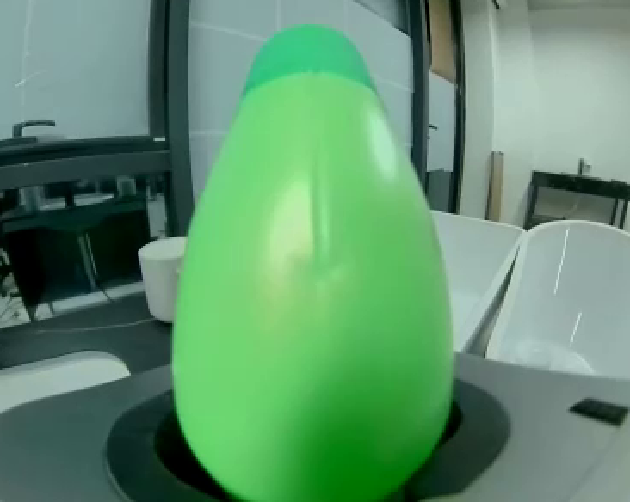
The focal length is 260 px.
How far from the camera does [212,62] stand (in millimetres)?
717

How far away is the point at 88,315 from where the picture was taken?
287mm

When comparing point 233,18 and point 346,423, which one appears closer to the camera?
point 346,423

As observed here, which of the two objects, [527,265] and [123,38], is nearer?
[123,38]

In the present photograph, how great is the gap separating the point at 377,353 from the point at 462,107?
9.261ft

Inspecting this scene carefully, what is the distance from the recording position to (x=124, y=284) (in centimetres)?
77.6

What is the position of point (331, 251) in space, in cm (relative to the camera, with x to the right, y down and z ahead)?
(0.4, 0.0, 6.0)

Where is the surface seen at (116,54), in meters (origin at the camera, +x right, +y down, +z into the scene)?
(-0.593, -0.566, 0.510)

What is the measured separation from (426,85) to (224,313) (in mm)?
2055

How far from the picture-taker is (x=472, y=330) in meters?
0.562

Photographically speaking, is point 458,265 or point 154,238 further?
point 458,265

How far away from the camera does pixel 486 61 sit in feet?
5.830

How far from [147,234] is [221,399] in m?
0.891

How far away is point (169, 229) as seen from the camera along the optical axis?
0.800 metres

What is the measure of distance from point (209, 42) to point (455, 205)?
8.403 ft

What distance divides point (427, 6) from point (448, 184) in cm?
160.5

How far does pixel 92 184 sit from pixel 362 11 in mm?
1544

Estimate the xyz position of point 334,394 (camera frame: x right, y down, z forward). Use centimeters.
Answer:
(0.5, 3.8, 6.5)

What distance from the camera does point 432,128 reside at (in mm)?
1759

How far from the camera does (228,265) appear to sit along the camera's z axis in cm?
6.2

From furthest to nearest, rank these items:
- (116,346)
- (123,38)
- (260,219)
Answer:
(123,38), (116,346), (260,219)

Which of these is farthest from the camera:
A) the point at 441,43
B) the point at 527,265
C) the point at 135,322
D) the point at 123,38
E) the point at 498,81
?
the point at 498,81

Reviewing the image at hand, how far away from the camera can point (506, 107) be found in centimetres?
219.3
